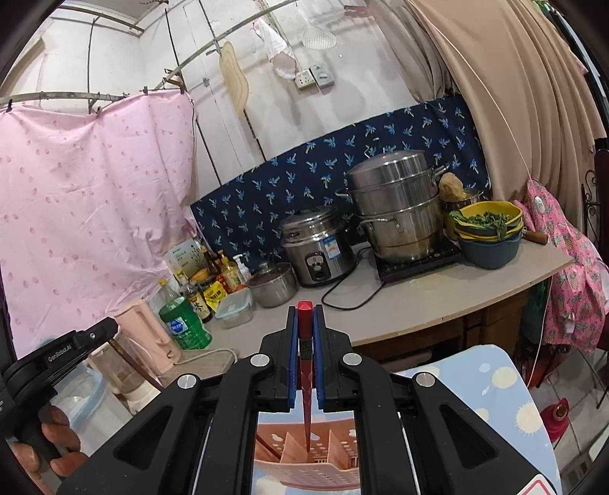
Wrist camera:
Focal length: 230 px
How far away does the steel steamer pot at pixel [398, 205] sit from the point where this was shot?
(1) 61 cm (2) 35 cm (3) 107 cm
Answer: (1) 61 cm
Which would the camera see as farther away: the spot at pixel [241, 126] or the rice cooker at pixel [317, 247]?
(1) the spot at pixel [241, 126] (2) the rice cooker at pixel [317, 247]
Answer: (1) the spot at pixel [241, 126]
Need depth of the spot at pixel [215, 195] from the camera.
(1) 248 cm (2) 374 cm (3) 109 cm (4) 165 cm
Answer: (3) 109 cm
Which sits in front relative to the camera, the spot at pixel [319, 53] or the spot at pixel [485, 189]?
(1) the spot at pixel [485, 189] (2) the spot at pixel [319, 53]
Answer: (1) the spot at pixel [485, 189]
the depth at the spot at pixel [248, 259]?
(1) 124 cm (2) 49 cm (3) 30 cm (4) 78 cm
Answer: (1) 124 cm
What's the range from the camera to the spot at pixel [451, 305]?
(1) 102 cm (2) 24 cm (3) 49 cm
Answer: (3) 49 cm
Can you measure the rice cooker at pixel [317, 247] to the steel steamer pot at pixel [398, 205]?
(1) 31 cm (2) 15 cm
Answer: (1) 31 cm
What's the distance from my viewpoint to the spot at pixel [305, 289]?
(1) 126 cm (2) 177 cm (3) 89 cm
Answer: (3) 89 cm
